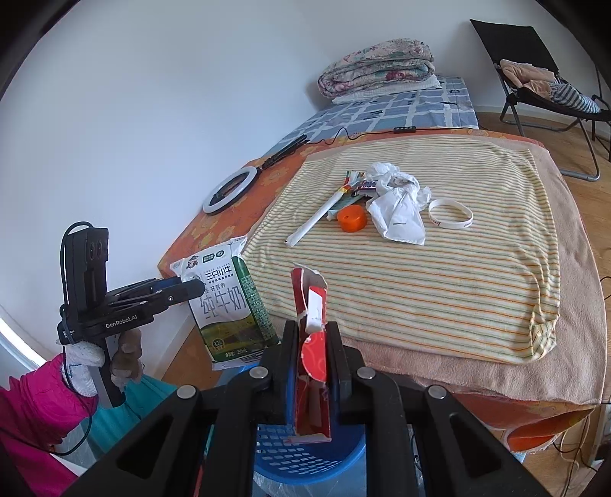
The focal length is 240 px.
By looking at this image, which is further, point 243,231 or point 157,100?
point 157,100

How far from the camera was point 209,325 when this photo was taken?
0.788 ft

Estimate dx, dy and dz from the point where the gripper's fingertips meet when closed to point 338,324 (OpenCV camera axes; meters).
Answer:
(0.038, 0.036, 0.152)

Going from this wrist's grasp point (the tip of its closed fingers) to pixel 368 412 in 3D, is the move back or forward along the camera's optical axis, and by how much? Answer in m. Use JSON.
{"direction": "back", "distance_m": 0.067}

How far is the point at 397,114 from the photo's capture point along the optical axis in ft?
2.468

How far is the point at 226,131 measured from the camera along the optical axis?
934 mm

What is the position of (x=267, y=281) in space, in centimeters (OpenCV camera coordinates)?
(-6.8, 2.7, 39.7)

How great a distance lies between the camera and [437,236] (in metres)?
0.294

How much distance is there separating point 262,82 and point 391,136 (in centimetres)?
91.6

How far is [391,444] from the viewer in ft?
0.142

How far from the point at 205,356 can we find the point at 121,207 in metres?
0.667

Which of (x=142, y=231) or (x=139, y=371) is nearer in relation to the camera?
(x=139, y=371)

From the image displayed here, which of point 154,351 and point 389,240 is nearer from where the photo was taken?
point 389,240

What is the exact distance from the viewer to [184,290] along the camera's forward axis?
214 mm

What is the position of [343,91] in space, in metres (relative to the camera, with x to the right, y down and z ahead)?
(0.226, -1.084, 1.160)

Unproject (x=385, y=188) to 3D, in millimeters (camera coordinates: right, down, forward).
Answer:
(119, -117, 329)

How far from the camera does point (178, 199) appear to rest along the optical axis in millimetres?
833

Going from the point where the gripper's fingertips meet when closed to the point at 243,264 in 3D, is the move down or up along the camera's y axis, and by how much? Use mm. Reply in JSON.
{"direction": "up", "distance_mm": 38}

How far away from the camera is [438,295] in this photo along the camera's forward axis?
24.6 cm

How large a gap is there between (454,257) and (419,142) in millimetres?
348

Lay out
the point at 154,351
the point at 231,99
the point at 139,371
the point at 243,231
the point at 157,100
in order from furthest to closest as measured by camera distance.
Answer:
the point at 231,99 > the point at 154,351 > the point at 157,100 > the point at 243,231 > the point at 139,371

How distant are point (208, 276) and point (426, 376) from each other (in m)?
0.250

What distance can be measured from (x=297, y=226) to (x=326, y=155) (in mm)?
308

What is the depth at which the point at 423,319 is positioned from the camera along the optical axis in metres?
0.238

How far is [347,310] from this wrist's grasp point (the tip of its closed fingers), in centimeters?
17.2

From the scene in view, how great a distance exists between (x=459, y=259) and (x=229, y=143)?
1.071 meters

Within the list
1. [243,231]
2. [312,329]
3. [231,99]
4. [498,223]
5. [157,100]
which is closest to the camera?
[312,329]
